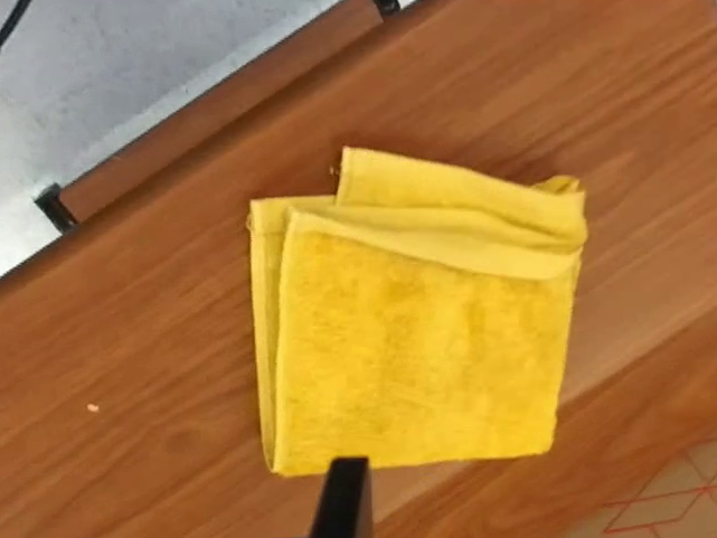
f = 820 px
Question: Does the towel stretch wider than 16 inches?
Answer: no

